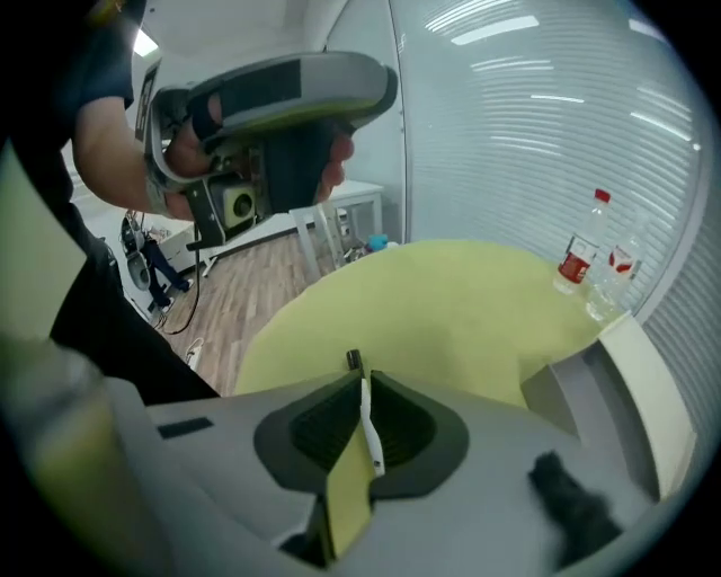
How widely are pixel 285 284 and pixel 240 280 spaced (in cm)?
70.9

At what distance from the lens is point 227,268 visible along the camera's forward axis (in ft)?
6.613

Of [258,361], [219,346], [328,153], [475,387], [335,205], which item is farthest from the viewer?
[219,346]

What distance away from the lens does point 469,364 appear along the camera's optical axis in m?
0.181

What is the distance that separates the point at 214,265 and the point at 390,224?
8.968ft

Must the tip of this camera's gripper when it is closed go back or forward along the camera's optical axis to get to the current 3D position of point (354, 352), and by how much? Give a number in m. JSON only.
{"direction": "forward", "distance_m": 0.099}

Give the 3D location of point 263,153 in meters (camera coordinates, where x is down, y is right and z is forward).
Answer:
(-0.095, -0.070, 0.093)

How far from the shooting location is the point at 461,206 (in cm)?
64.4

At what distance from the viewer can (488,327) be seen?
0.712ft

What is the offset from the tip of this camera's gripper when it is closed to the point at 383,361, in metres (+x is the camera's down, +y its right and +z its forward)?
(0.041, 0.034, 0.096)

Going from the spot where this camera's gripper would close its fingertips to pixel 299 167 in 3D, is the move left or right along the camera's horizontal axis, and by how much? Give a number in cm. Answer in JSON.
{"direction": "left", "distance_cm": 3.7}

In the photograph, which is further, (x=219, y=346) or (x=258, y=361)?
(x=219, y=346)

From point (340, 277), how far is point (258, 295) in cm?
144.7

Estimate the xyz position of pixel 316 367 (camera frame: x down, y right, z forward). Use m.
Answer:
(0.105, -0.059, 0.202)

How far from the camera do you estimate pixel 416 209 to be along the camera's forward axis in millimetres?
923

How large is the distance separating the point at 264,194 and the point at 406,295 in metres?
0.251

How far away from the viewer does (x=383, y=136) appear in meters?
0.876

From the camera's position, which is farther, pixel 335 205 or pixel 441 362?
pixel 335 205

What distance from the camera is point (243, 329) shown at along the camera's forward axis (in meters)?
1.161

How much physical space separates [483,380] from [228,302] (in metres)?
1.952

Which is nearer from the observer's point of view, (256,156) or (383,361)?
(256,156)

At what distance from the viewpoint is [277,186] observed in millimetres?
110

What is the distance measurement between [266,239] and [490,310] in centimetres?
298.8

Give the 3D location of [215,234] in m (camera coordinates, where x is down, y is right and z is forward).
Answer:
(-0.038, -0.106, 0.099)

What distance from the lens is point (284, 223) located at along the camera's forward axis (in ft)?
8.291

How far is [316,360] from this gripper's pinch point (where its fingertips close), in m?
0.127

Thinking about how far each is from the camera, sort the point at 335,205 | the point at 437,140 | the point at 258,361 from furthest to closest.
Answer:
the point at 335,205 > the point at 437,140 > the point at 258,361
